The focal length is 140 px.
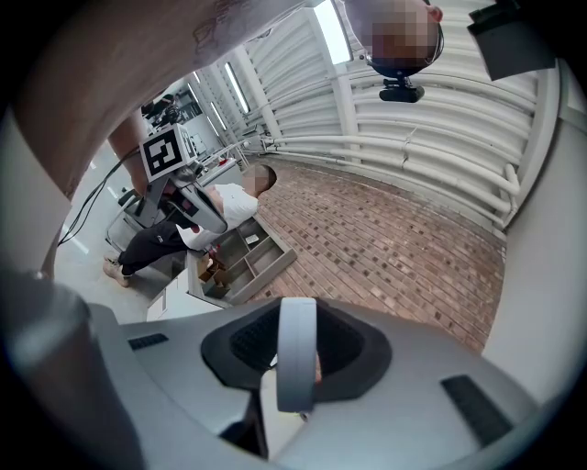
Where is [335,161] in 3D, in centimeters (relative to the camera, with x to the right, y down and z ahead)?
(49.9, -93.8, 168.4)

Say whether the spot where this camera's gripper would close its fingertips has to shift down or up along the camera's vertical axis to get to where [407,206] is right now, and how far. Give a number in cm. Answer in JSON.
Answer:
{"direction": "up", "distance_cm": 29.0}

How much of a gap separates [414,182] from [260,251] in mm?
1569

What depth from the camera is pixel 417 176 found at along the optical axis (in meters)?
1.01

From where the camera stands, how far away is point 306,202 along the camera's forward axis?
153.5cm

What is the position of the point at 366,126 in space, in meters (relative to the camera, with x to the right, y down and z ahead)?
(0.863, -1.325, 1.383)

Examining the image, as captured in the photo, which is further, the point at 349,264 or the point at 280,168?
the point at 280,168

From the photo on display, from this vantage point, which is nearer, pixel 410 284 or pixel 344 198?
pixel 410 284

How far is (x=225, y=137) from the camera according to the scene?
532.9 centimetres

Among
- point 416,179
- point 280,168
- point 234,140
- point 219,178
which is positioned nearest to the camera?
point 416,179

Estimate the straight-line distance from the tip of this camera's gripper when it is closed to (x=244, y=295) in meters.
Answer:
0.99

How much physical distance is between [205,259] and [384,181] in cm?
186.0

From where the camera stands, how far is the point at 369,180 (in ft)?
4.79

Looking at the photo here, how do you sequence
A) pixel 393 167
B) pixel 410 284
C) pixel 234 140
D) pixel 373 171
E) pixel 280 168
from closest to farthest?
pixel 410 284 → pixel 393 167 → pixel 373 171 → pixel 280 168 → pixel 234 140

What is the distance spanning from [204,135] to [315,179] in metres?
7.85

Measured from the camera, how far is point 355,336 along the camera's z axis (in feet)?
0.20

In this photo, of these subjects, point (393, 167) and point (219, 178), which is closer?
point (393, 167)

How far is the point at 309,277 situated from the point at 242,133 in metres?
4.73

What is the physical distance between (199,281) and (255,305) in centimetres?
91.6

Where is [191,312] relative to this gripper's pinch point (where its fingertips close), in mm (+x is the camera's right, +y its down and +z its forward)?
(-477, 314, 383)

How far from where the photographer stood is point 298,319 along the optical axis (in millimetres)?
91

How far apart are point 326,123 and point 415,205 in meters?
1.72

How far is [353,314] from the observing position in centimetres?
7.6

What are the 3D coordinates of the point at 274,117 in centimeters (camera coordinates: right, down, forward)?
(-50.5, -255.9, 254.9)

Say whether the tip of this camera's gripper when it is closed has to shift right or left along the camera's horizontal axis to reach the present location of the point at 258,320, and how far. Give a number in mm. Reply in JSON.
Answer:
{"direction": "left", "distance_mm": 18}

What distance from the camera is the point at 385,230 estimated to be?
98.9 cm

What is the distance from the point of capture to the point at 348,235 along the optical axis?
3.554 feet
